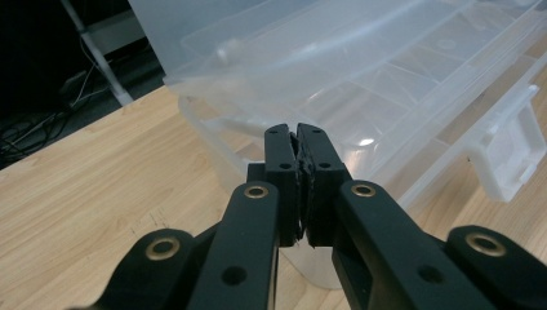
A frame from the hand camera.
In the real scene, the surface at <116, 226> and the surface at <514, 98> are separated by 14 in, point to point.
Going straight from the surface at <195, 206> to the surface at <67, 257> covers 5 in.
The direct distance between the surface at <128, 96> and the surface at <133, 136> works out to 54 in.
